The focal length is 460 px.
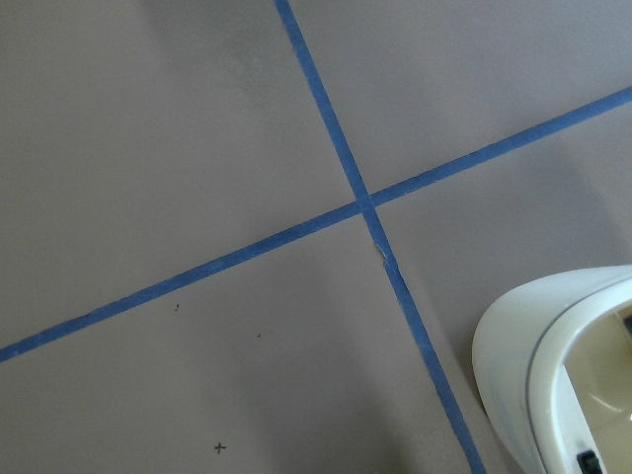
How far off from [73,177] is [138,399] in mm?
173

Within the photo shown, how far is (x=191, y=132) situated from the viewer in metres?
0.35

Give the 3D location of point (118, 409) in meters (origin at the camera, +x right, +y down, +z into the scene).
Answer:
(-0.145, 0.127, 0.333)

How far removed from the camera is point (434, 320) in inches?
13.34

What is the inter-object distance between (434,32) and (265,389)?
0.991 ft

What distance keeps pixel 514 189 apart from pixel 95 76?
33.3 cm

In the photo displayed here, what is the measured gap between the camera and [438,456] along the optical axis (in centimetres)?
33.0

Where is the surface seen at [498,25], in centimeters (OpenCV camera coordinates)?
(14.2, -16.5, 35.8)

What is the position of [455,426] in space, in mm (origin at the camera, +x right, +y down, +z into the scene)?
(101, 139, 333)

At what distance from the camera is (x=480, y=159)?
1.144 ft

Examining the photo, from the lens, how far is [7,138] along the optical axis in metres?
0.35

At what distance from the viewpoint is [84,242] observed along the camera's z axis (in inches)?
13.41

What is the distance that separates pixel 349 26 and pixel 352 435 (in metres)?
0.31

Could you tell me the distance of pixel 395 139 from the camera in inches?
13.72

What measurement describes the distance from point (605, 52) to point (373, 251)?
0.24 metres

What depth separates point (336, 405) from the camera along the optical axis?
0.33 meters

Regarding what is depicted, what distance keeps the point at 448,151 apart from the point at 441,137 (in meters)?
0.01

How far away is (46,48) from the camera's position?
35.2 cm
